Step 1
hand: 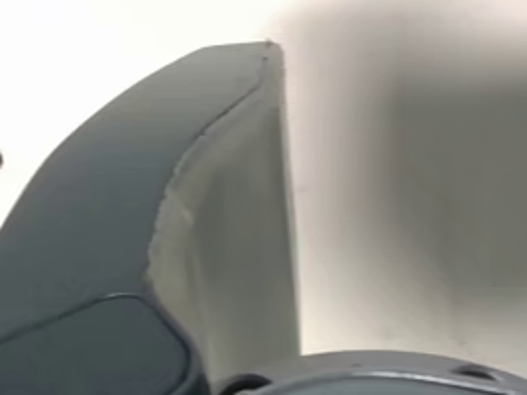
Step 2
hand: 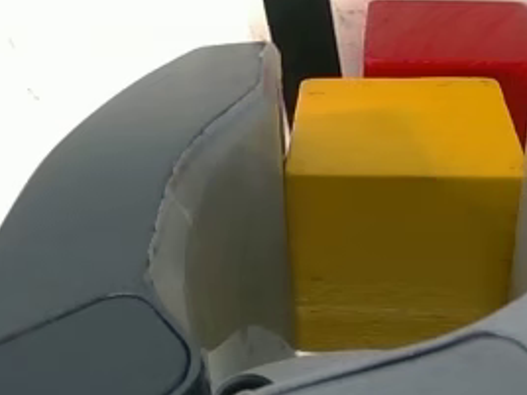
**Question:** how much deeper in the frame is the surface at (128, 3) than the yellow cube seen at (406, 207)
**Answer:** ~3.4 in

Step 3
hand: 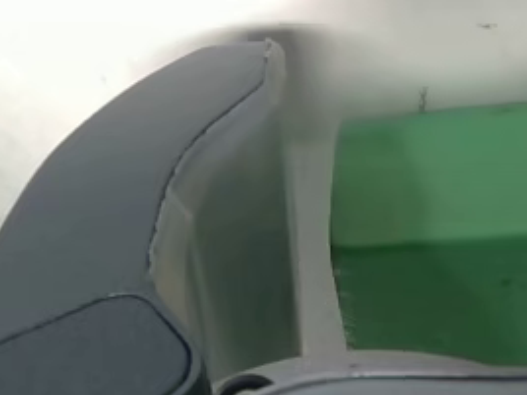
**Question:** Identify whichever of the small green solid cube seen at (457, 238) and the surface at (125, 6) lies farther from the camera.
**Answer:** the surface at (125, 6)

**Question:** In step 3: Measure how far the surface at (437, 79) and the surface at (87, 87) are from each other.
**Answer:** ~2.8 in

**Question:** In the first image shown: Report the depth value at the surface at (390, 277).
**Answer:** ~10.4 in

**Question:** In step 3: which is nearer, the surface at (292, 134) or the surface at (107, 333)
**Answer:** the surface at (107, 333)

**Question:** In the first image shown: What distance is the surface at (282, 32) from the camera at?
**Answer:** ~9.0 in

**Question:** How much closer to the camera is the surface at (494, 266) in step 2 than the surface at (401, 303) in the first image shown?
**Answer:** 5.5 in

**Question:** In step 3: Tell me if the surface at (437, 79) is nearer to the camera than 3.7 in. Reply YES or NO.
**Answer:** NO

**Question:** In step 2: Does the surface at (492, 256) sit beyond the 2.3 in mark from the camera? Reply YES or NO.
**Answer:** YES

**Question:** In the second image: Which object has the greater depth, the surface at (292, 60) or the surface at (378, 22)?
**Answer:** the surface at (292, 60)

